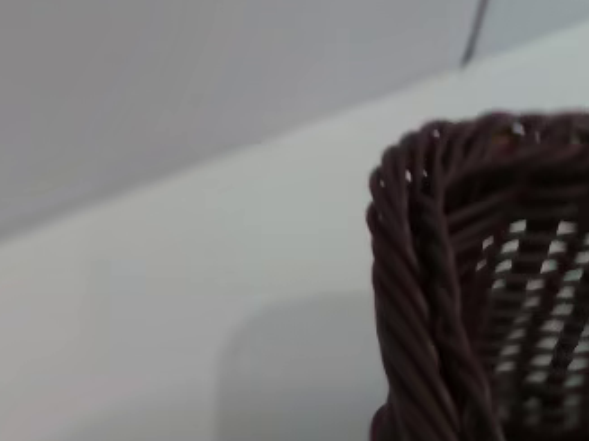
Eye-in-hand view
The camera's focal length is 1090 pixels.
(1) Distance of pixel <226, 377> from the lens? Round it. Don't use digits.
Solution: forty-three centimetres
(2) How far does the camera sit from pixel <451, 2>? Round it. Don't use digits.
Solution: forty-nine centimetres
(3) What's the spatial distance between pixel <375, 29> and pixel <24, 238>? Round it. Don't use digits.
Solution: seventeen centimetres
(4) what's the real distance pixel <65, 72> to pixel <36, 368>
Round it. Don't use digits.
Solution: twelve centimetres
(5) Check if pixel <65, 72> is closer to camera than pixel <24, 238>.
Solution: yep
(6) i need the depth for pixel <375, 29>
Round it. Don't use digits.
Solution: forty-seven centimetres
